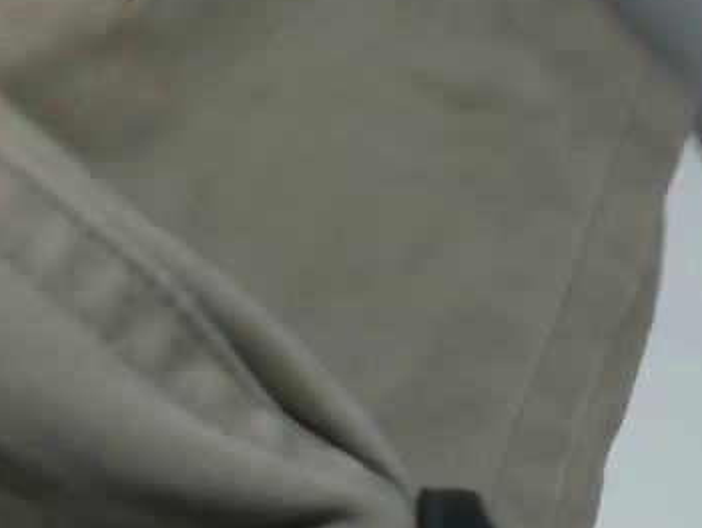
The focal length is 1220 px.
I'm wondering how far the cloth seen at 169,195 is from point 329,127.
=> 5.8 cm
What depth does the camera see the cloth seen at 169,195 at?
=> 31.6 cm
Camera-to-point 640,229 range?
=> 40.5 cm
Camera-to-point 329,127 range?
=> 35.0 cm
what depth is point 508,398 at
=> 35.3 cm
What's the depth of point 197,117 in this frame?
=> 32.7 cm
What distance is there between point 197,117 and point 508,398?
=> 11.9 cm
